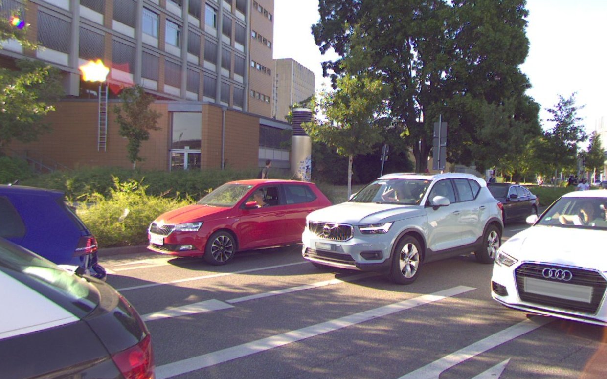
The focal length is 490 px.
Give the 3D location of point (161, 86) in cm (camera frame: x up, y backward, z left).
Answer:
(876, -4265, 1258)

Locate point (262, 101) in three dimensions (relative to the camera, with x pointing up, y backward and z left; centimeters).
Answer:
(1118, -6358, 538)

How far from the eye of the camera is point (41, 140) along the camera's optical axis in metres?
29.4

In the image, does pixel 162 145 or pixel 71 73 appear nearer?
pixel 162 145

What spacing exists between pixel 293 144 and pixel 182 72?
27.0m

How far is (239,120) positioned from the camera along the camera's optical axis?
1195 inches

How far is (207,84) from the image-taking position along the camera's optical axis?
5022cm

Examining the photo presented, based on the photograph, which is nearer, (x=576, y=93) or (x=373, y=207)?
(x=373, y=207)

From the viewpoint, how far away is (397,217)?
7.02 metres

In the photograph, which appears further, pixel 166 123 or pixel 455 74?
pixel 455 74

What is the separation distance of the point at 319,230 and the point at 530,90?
35614 mm

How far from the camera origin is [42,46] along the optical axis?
28.2ft

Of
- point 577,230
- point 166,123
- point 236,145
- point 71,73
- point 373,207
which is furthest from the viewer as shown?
point 71,73

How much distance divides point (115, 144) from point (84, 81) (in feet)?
32.9

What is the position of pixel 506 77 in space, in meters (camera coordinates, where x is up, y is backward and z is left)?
(7.34, -32.92, -13.90)

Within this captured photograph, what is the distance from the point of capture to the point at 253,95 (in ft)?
201

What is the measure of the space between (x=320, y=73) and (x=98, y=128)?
18333 mm

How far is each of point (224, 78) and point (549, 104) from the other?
33577 millimetres

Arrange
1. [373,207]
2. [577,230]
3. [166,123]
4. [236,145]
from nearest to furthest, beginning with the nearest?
[577,230], [373,207], [166,123], [236,145]

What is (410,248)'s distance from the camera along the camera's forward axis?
23.5 ft

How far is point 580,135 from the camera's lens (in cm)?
3224

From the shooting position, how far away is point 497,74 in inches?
1313

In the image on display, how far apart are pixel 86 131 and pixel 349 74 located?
65.8ft
